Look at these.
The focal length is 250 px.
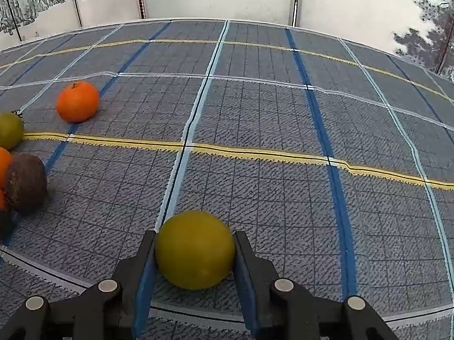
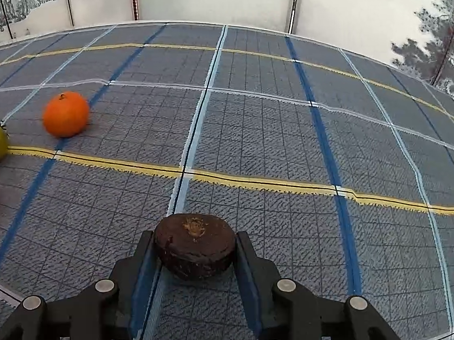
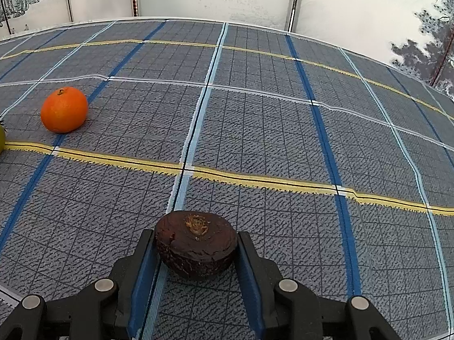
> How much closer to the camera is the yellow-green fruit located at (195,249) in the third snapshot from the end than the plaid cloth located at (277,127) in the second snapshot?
3.8 inches
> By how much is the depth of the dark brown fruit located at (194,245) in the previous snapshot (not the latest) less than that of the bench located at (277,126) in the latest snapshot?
3.4 inches
